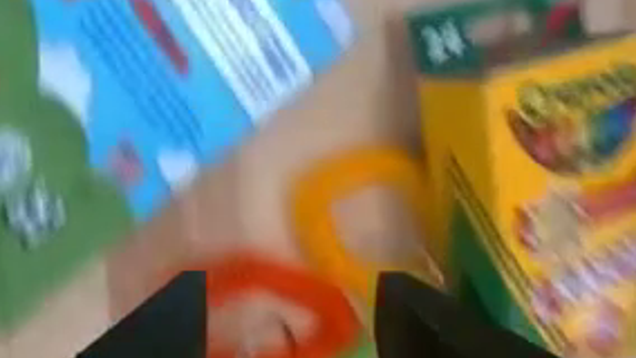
Question: What's the z-distance of the green-blue packet at [70, 48] from the camera?
Answer: About 15.2 centimeters.

Question: Depth estimate for pixel [625, 112], please.
Answer: About 21.8 centimeters.

Question: In this picture, how far from the camera is pixel [520, 81]?
Answer: About 19.7 centimeters.

Question: is pixel [305, 66] further away than 40 centimeters from cam
Answer: No.

Question: How far is the green-blue packet at [70, 48] from pixel [189, 300]?
Answer: About 8.4 centimeters.

